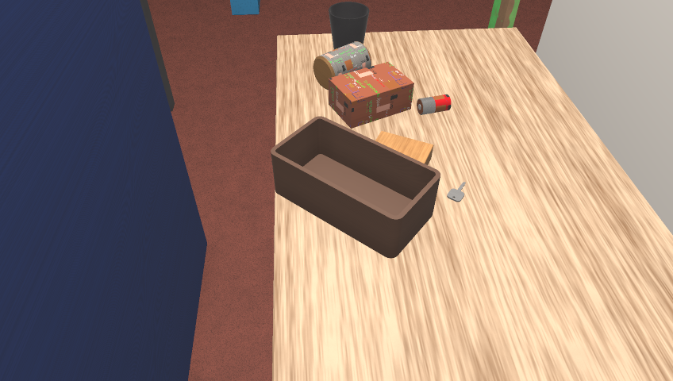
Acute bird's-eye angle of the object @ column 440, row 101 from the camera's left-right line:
16°
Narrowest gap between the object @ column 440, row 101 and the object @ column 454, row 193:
20 centimeters
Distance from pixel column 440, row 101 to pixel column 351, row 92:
18 centimeters
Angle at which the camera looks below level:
44°
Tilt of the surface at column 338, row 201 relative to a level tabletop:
90°
